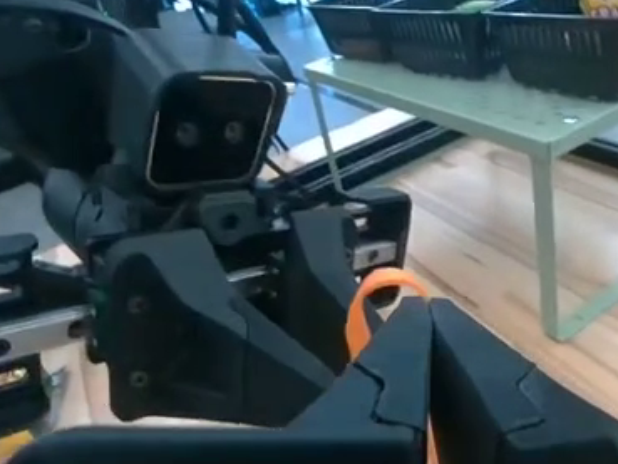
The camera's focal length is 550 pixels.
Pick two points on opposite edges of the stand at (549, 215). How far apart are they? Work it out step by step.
Real size ~ 17.0 cm
Edges: (540, 93), (559, 340)
Size in pixels = sqrt((559 - 540)**2 + (340 - 93)**2) = 248 px
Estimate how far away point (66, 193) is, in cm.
22.4
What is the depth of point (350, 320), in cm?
16.4
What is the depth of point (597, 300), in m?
0.404
